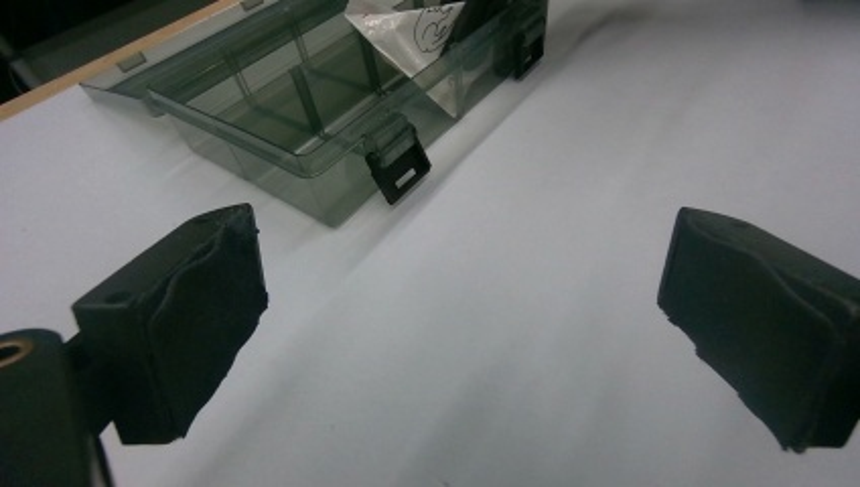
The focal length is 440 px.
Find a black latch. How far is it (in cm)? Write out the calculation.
Pixel: (396, 157)
Opposite edges: (377, 125), (413, 185)
Size in pixels = √((413 - 377)² + (185 - 125)²) = 70 px
Real size ≈ 3.0 cm
Distance = focal length × real size / size in pixels = 440 × 3.0 / 70 = 18.9 cm
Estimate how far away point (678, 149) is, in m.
0.200
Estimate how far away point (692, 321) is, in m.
0.083
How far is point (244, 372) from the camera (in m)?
0.153
